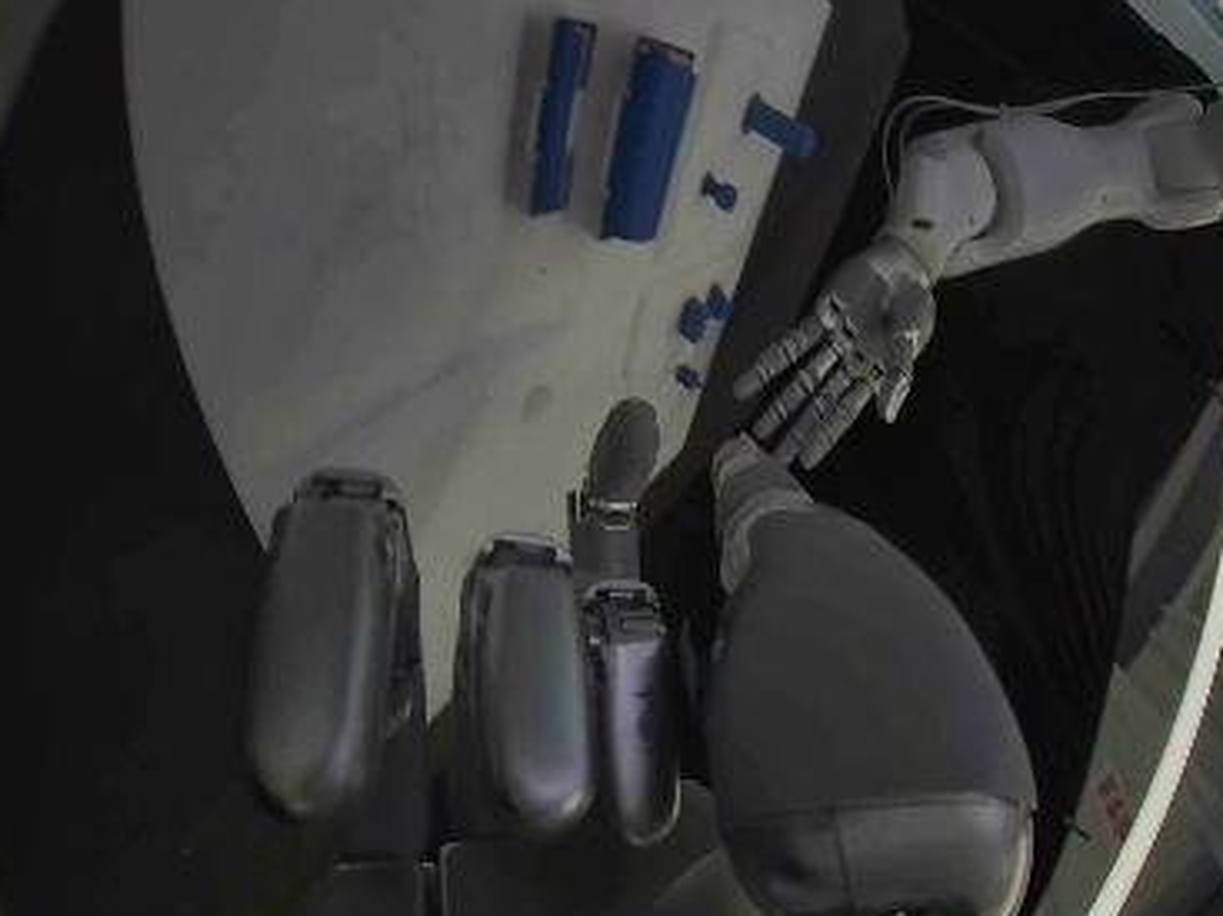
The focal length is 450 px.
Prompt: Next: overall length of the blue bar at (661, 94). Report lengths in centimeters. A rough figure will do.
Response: approx. 7 cm

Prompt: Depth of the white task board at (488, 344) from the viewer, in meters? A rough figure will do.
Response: approx. 0.18 m

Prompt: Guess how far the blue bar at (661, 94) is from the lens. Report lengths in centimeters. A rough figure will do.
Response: approx. 14 cm

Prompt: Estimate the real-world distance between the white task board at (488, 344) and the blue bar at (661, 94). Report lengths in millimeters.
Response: approx. 107 mm

